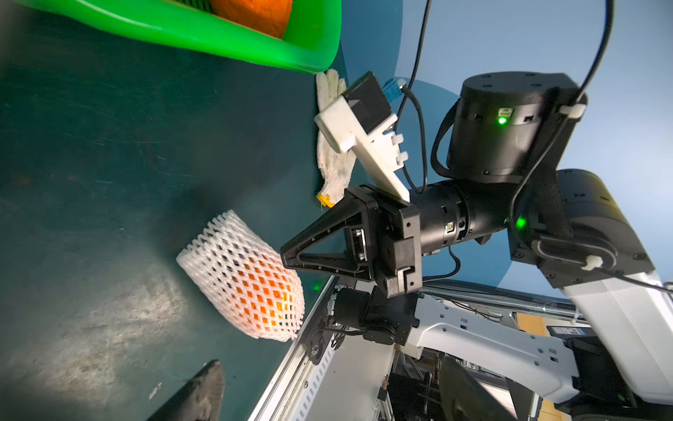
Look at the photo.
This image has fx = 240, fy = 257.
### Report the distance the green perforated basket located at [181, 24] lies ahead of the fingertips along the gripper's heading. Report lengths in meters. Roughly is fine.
0.07

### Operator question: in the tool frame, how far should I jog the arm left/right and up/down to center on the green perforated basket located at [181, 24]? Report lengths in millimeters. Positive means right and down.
[-69, -116]

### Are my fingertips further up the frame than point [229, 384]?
yes

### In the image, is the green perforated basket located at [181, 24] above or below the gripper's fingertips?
above

